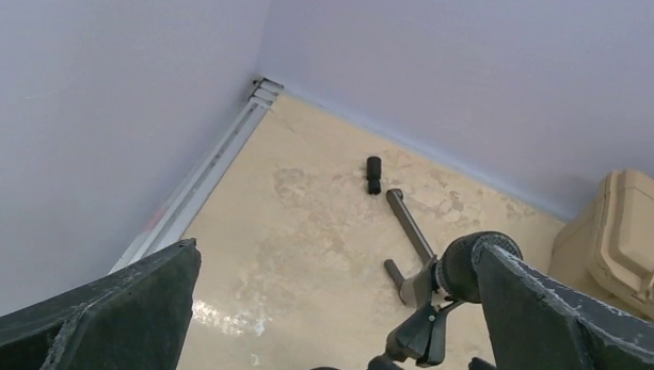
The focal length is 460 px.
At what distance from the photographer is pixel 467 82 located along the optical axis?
0.805 m

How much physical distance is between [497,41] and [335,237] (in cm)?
42.0

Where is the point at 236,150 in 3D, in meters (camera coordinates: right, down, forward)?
(-0.153, -0.059, 0.798)

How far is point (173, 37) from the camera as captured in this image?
1.777 ft

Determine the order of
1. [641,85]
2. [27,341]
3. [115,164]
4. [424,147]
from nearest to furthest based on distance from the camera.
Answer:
1. [27,341]
2. [115,164]
3. [641,85]
4. [424,147]

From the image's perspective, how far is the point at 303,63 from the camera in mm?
891

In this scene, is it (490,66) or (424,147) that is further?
(424,147)

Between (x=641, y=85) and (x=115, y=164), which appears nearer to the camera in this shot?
(x=115, y=164)

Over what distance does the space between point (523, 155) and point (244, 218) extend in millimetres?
542

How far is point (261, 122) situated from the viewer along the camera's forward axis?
853mm

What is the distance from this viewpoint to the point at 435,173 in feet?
2.938

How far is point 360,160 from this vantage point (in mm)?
860

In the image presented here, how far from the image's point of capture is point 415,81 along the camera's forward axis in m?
0.838

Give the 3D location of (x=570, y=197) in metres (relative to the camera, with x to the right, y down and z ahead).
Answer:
(0.500, 0.026, 0.900)

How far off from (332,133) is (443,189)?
9.42 inches

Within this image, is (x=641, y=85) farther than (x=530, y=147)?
No

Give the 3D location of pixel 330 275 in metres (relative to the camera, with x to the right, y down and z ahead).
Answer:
(0.006, 0.136, 0.697)

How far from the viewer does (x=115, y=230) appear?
623mm

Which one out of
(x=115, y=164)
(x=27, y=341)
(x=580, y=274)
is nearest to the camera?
(x=27, y=341)

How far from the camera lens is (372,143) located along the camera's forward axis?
90.0 cm

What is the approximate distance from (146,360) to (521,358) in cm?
8.9

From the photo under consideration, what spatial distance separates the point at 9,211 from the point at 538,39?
2.397ft

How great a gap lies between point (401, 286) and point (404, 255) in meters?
0.069
